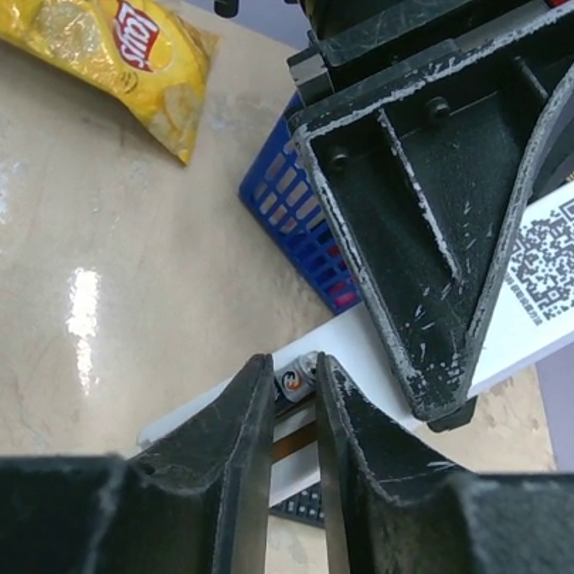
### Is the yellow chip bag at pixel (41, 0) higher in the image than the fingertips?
yes

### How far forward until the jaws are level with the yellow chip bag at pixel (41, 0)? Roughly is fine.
0.38 meters

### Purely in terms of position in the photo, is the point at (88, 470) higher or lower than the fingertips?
lower

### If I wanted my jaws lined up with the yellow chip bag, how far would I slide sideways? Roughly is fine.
0.20 meters left

